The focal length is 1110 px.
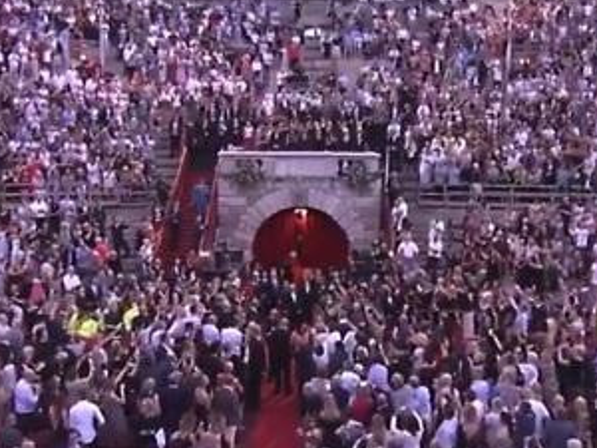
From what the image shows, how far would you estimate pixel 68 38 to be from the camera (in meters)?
33.0

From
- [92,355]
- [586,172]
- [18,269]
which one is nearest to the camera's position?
[92,355]

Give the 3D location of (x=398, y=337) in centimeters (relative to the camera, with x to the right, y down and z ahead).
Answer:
(139, 157, 1529)

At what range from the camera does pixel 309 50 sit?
3552 centimetres

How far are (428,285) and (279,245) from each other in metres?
8.25

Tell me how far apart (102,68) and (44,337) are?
1789 centimetres

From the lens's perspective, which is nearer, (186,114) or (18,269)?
(18,269)

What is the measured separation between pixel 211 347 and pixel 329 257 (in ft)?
40.8

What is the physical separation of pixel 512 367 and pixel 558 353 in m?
2.16

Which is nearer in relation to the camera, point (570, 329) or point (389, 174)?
point (570, 329)

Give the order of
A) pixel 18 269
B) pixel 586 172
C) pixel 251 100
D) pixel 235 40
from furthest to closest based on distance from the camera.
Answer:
pixel 235 40
pixel 251 100
pixel 586 172
pixel 18 269

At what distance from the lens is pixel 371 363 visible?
13.5m

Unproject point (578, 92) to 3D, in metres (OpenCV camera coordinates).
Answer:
(7.37, -3.46, 28.92)

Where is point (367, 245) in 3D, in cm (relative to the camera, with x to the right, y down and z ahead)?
(159, 50, 2558)

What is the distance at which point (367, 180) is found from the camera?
25661 mm

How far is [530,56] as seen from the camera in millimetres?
32377

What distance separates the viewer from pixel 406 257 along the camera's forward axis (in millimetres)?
22081

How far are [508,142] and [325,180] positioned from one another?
4581 millimetres

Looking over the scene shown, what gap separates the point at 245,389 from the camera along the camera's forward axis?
50.8 ft

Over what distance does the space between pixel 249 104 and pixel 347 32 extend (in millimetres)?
8032

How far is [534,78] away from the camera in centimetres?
3047

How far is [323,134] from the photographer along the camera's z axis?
2688 centimetres
